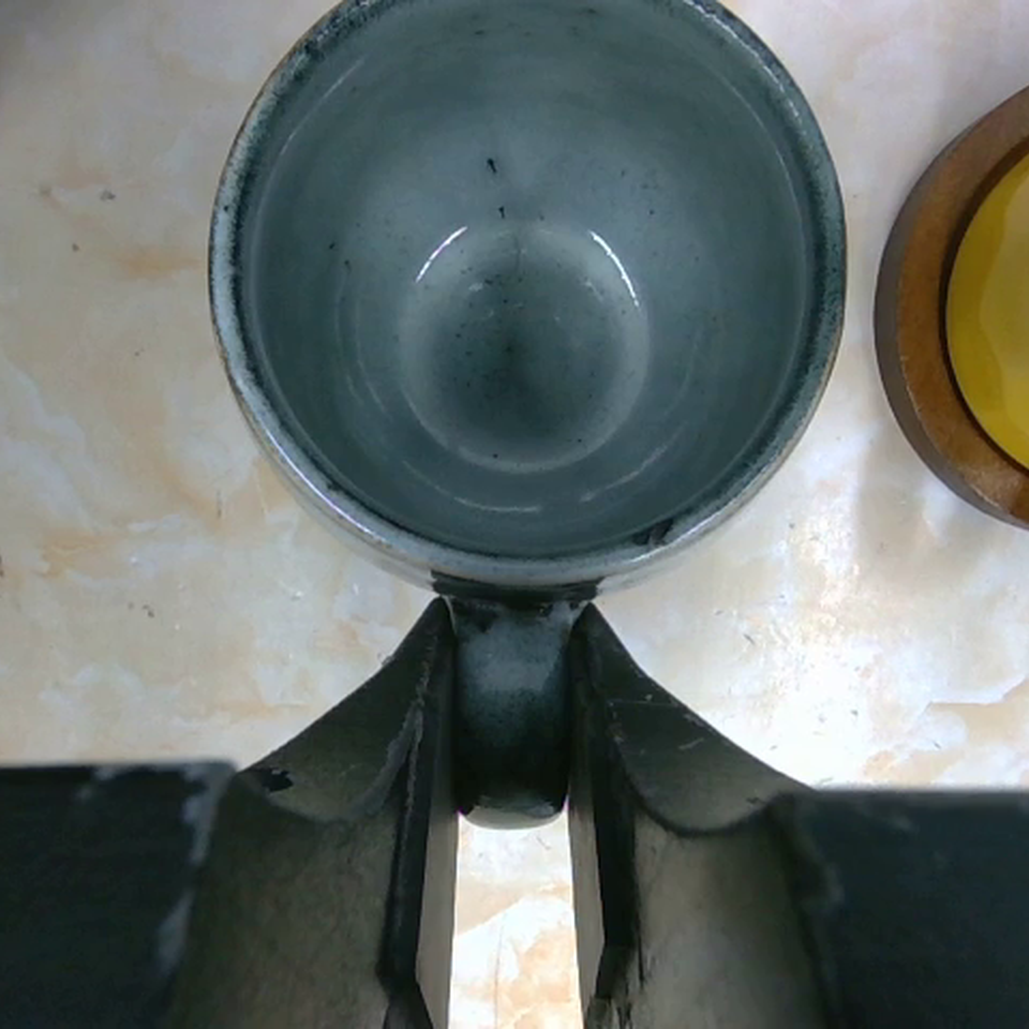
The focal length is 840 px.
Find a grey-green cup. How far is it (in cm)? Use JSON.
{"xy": [528, 236], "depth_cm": 13.1}
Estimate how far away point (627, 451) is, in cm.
12.8
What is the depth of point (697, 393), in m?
0.123
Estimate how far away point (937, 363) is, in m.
0.190
